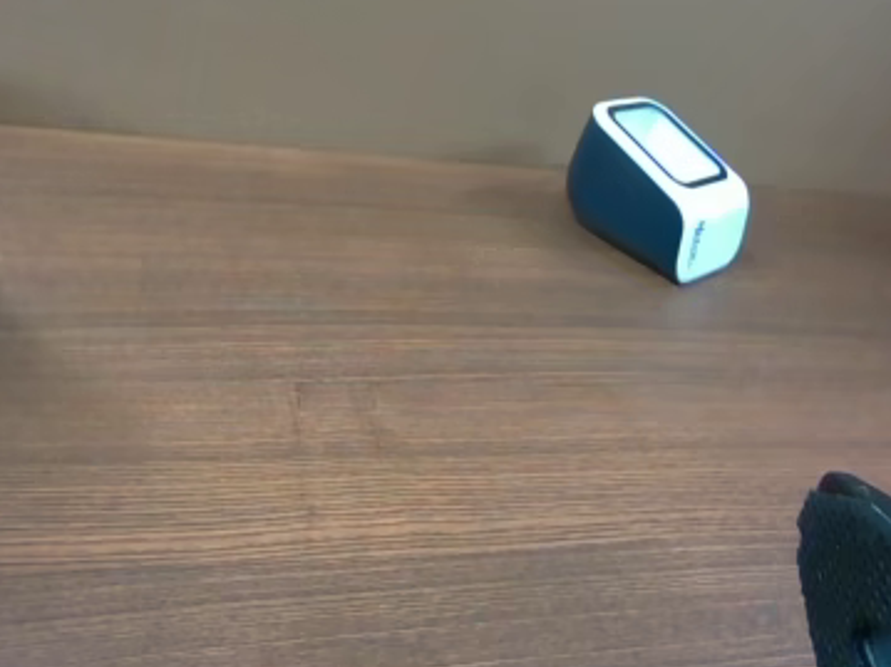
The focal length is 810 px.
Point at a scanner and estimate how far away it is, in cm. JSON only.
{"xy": [656, 187], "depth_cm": 53.3}
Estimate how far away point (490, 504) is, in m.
0.341
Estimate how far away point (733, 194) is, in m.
0.545
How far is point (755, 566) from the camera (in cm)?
9.1
